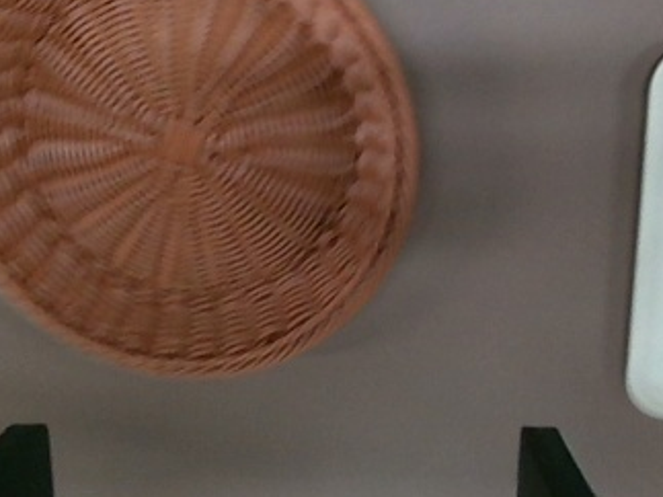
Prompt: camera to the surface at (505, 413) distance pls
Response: Around 58 cm.

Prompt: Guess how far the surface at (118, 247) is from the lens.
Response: 54 cm.

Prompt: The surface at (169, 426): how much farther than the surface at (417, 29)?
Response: 12 cm more distance.

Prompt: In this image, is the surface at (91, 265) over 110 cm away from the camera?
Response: no

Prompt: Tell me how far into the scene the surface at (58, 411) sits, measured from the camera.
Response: 61 cm or so.

